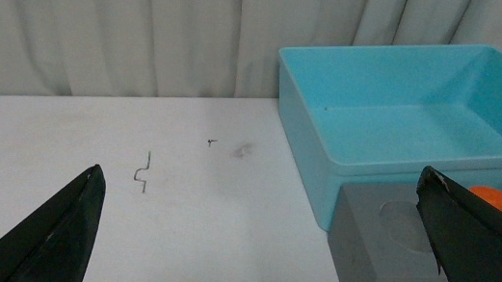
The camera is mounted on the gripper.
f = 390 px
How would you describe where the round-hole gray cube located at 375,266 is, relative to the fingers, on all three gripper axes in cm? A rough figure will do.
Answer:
10 cm right, 18 cm down, 10 cm forward.
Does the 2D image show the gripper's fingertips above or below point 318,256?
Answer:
Above.
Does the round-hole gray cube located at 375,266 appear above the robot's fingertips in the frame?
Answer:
No.
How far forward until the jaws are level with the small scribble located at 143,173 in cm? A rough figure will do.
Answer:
Around 28 cm.
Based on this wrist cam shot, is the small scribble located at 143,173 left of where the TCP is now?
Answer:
Yes.
